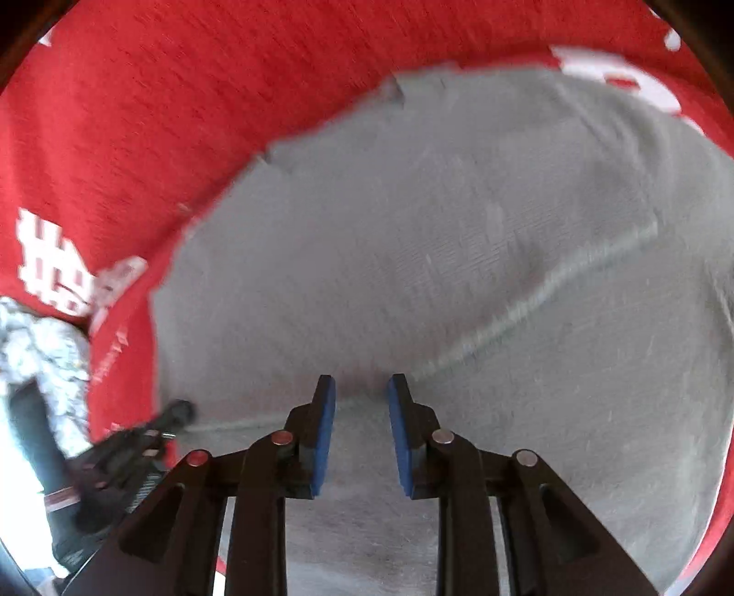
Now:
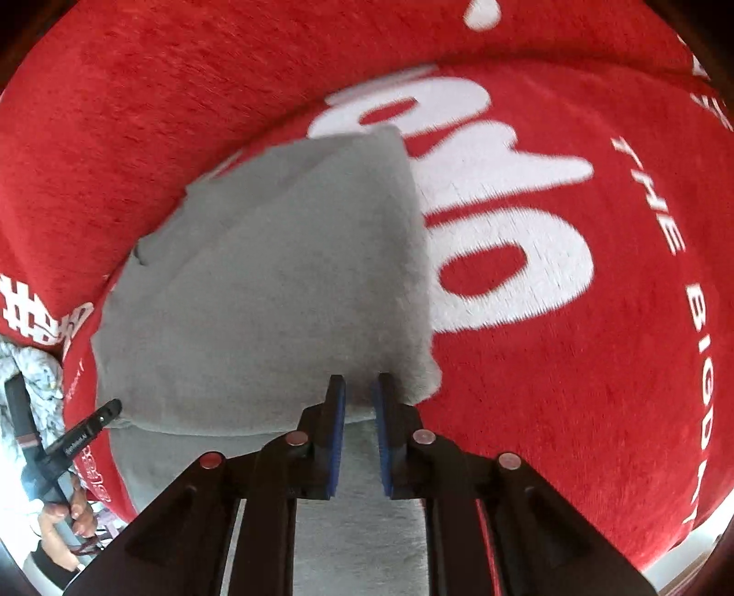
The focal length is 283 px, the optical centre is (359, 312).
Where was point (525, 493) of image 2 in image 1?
on the gripper
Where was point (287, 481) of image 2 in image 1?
on the gripper
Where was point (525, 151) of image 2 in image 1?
out of view
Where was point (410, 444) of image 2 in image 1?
on the gripper
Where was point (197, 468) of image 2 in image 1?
on the gripper
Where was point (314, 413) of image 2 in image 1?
on the gripper
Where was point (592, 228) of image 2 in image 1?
out of view
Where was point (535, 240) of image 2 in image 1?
out of view
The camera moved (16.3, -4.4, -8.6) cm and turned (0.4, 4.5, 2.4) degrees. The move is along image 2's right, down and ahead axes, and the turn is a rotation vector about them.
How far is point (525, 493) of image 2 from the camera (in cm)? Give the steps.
In image 1: it moves with the camera, so can't triangulate
Depth by eye ≈ 5.3 cm
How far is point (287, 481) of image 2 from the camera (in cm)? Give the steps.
In image 1: it moves with the camera, so can't triangulate
Depth by eye ≈ 6.2 cm
